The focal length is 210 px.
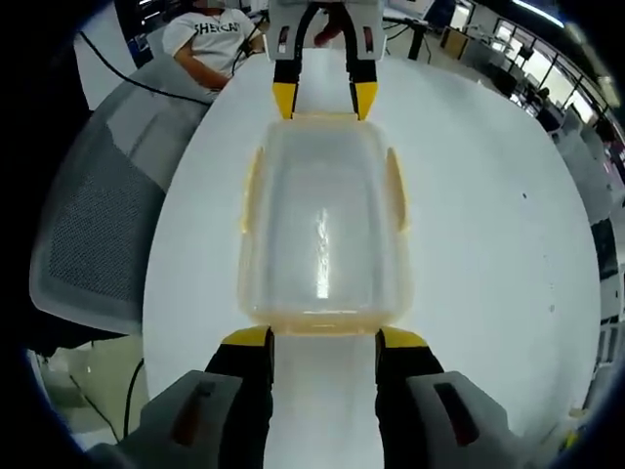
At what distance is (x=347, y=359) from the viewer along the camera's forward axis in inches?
6.47

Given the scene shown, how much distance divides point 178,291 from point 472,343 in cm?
33.1

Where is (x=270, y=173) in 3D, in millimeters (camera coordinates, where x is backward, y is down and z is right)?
(-224, -74, -56)

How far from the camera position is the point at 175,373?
151 mm

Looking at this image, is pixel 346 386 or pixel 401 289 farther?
pixel 401 289

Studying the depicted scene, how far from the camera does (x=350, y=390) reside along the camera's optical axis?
15.3cm

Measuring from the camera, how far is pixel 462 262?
0.194 metres

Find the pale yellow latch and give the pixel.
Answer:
[321, 322]

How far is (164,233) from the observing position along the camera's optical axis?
0.210 m

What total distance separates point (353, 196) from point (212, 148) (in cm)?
21.8

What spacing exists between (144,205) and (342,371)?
1.074 ft

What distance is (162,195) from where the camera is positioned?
245 mm

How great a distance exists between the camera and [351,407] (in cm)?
14.6

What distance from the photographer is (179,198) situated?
227 millimetres

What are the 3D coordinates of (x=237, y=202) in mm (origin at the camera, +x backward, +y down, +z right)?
(-221, -40, -94)

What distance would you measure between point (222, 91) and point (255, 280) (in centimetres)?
41.0

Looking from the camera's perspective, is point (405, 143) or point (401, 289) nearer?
point (401, 289)

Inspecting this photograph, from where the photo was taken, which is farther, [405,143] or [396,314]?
[405,143]
